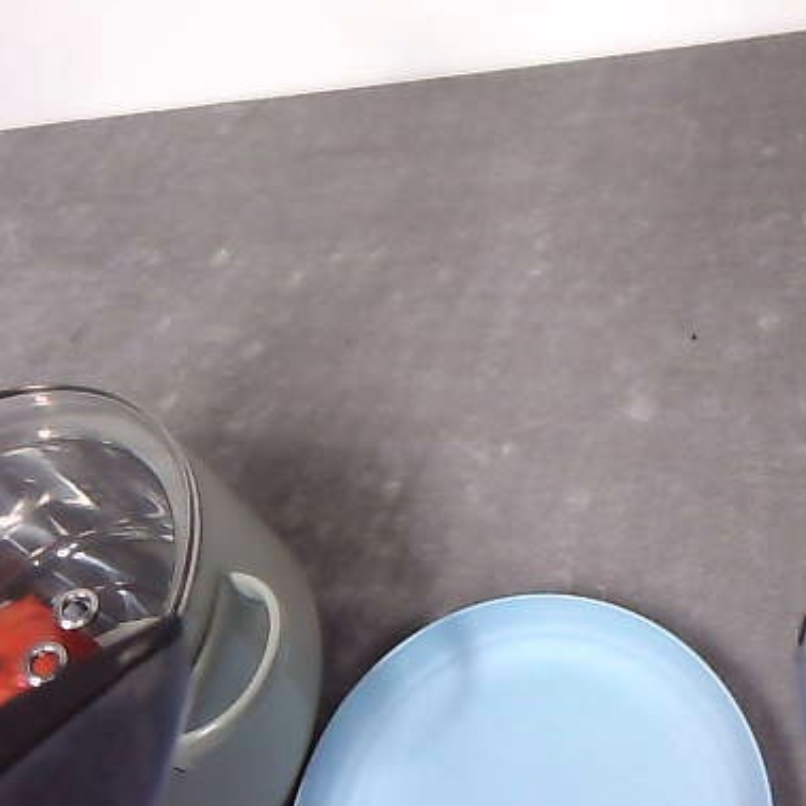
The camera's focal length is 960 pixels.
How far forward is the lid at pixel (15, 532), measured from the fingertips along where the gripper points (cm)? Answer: Approximately 31.3 cm.
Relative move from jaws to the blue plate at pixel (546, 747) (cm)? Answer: 2.4 cm to the right, 19.9 cm down, 23.1 cm forward.
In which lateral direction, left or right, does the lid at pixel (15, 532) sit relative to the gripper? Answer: Left.
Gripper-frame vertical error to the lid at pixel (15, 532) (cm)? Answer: 13.4 cm down.
